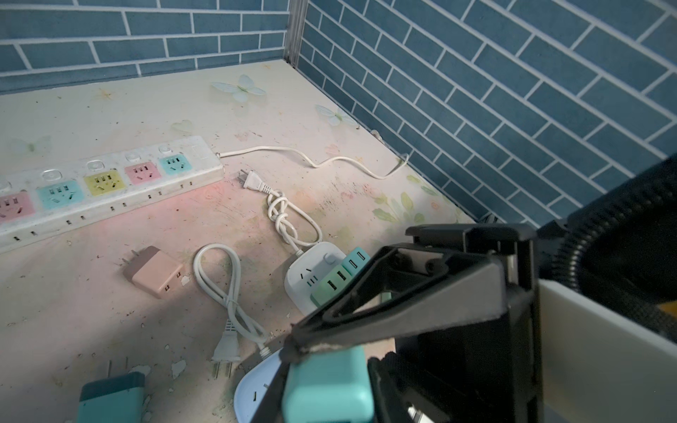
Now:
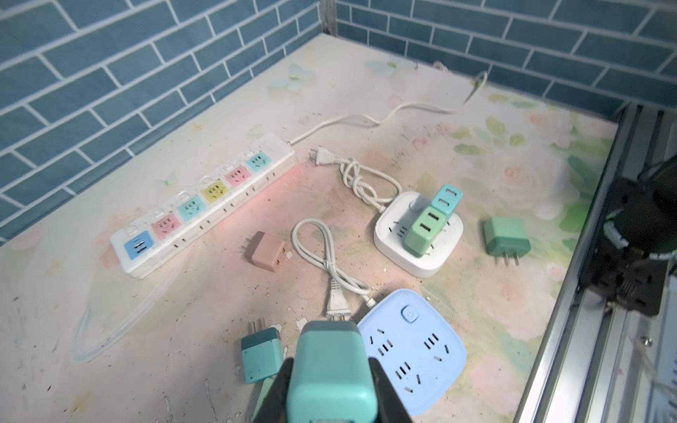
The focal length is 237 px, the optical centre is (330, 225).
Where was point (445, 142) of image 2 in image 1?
[367, 203]
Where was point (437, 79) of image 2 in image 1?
[372, 144]
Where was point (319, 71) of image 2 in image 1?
[271, 93]
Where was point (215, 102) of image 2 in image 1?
[140, 75]
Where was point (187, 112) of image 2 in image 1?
[95, 71]
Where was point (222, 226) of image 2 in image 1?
[103, 226]
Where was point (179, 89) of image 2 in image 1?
[91, 42]
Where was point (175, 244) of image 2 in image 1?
[15, 236]
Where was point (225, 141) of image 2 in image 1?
[139, 125]
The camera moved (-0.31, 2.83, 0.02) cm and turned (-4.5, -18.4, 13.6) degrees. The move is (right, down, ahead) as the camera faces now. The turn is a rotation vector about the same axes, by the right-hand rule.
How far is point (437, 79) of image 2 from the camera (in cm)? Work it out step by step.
Same point in image 1: (372, 144)
Lens distortion: small, but non-square pixels can throw off triangulation
Depth ≈ 53.4 cm
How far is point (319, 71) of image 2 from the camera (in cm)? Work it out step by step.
Same point in image 1: (271, 93)
Lens distortion: small, but non-square pixels can throw off triangulation
Depth ≈ 58.1 cm
